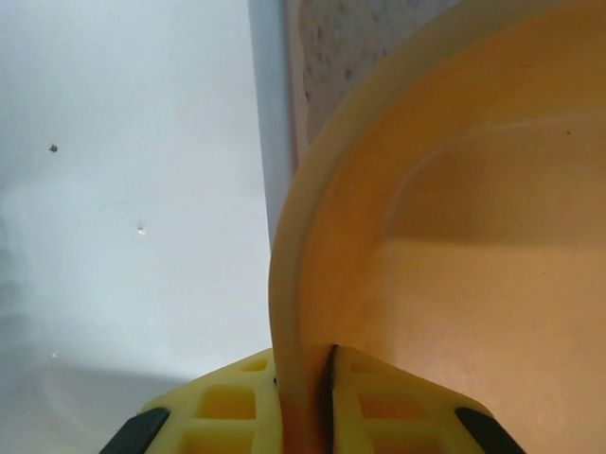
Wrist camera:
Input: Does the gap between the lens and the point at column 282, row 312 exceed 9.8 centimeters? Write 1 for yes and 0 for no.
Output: 0
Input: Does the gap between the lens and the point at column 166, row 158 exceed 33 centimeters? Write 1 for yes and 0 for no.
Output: 0
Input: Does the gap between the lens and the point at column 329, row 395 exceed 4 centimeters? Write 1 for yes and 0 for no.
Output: 1
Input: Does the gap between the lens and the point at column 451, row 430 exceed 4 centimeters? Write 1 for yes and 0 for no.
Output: 1
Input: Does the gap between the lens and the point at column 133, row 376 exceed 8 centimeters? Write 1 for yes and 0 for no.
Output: 1
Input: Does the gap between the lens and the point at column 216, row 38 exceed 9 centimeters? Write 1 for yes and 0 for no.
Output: 1
